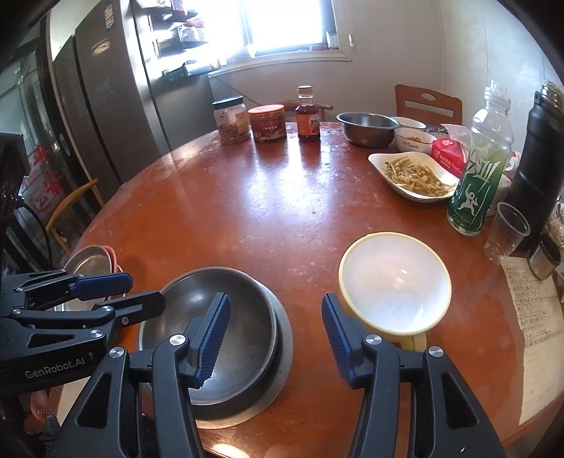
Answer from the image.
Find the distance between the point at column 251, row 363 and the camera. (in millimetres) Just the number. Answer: 142
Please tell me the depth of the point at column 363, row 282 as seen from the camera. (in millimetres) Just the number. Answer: 213
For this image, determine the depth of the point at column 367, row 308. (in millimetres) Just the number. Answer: 201
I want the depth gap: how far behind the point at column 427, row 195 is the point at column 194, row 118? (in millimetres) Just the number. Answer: 781
